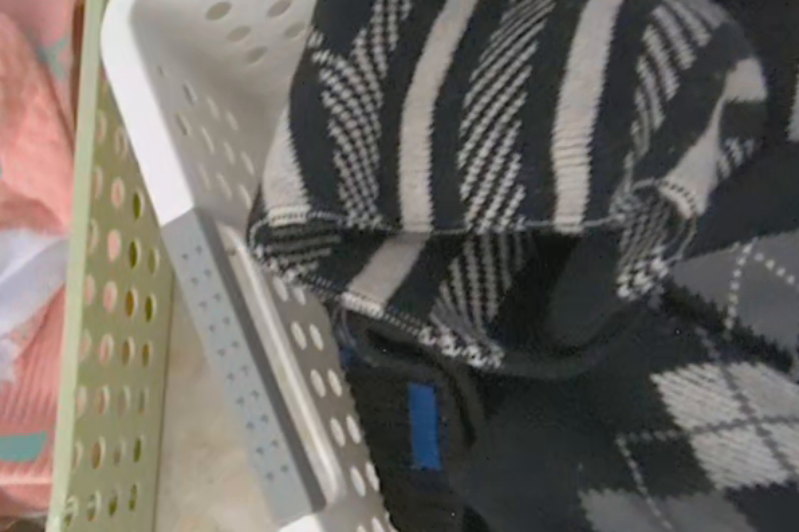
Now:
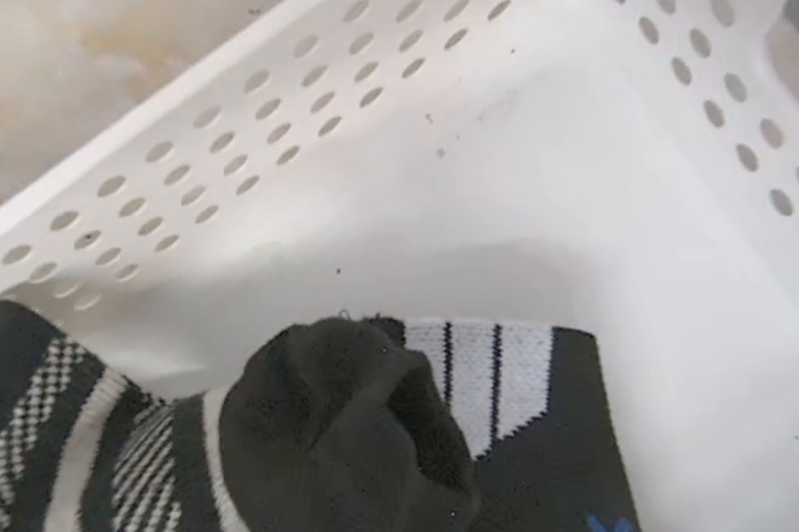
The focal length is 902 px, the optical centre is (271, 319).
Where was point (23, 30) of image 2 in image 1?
out of view
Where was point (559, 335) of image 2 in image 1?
out of view
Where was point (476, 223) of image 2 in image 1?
out of view
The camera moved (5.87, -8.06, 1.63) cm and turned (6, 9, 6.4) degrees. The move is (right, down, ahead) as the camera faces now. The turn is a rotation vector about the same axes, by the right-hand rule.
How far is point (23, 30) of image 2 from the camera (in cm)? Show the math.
In image 1: out of view, so can't triangulate
Depth ~ 32.0 cm
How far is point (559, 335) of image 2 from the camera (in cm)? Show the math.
In image 1: out of view, so can't triangulate
Depth ~ 24.7 cm
